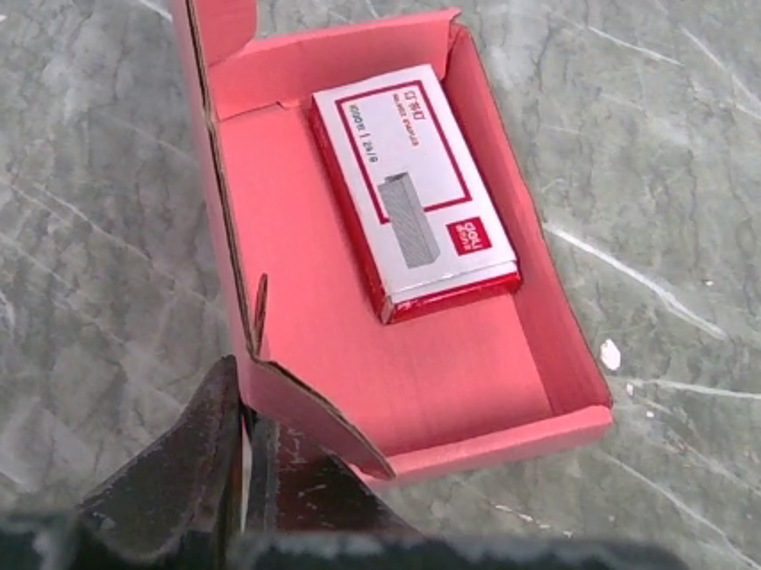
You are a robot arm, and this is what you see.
Q1. Can you tell whether the small red-and-white carton is broader than 0.02 meters?
A1. yes

Q2. Find the distance between the small red-and-white carton and the camera. Round it.
A2. From the lens, the small red-and-white carton is about 0.21 meters away.

Q3. What's the depth to the paper box at (x=462, y=389)? Round it.
A3. The range from the camera to the paper box at (x=462, y=389) is 0.21 meters.

